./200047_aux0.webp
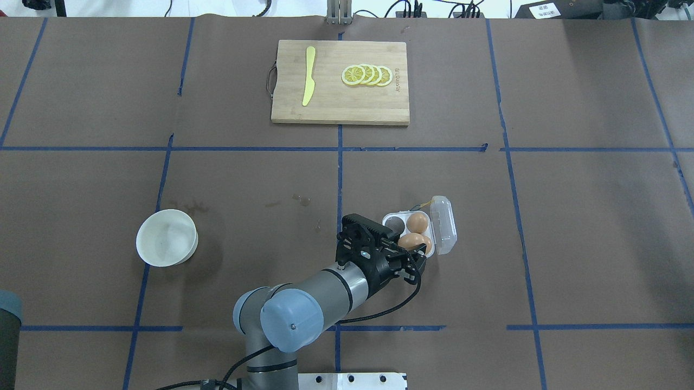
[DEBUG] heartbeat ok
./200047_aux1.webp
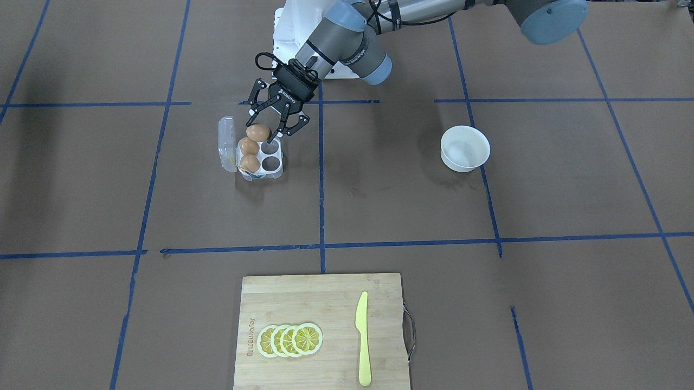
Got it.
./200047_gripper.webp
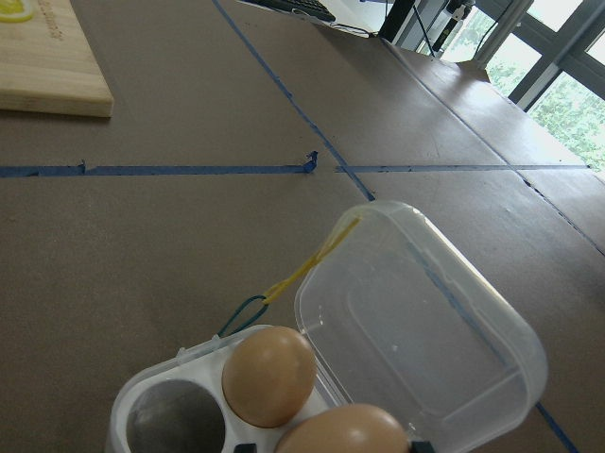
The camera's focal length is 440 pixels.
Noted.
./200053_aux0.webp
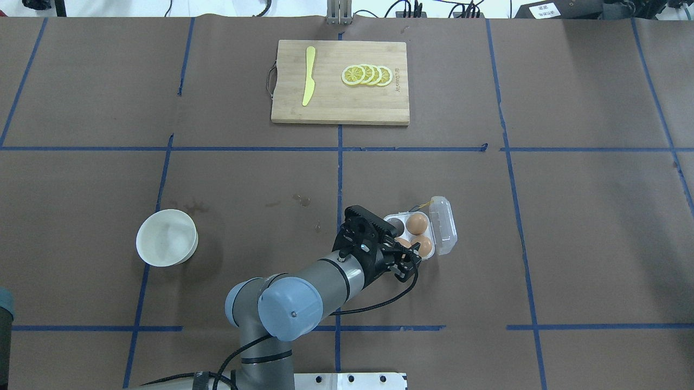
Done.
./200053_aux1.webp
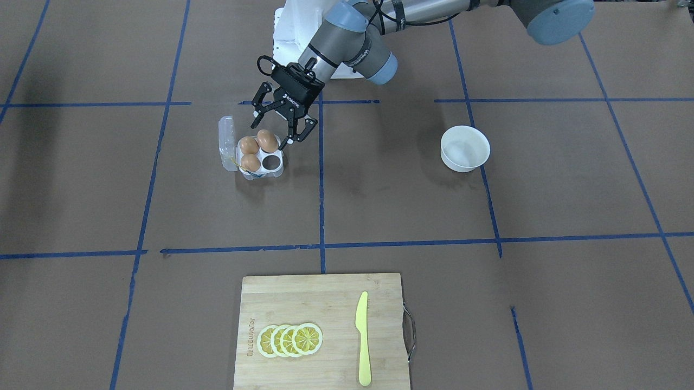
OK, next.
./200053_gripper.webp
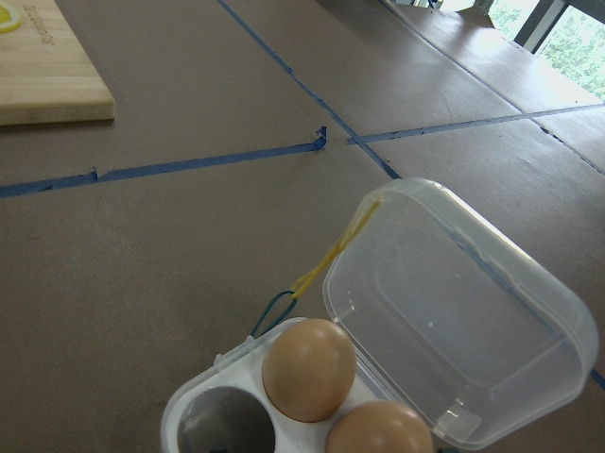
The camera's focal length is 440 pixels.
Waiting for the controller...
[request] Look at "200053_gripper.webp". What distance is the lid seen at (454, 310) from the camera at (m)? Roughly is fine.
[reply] 0.22 metres
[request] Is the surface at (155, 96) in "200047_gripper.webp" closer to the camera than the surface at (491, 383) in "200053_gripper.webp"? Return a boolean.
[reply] false
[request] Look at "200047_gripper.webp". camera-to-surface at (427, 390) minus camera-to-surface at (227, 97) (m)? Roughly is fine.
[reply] -0.25 metres
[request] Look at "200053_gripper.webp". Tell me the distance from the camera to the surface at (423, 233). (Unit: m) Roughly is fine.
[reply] 0.19 metres
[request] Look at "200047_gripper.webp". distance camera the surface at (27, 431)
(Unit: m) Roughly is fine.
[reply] 0.19 metres
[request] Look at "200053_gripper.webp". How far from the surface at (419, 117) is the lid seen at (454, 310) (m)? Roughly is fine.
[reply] 0.40 metres
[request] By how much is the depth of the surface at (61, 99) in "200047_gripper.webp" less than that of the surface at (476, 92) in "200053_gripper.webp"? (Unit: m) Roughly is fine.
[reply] 0.38 metres
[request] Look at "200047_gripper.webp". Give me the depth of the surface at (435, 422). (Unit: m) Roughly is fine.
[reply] 0.22 metres
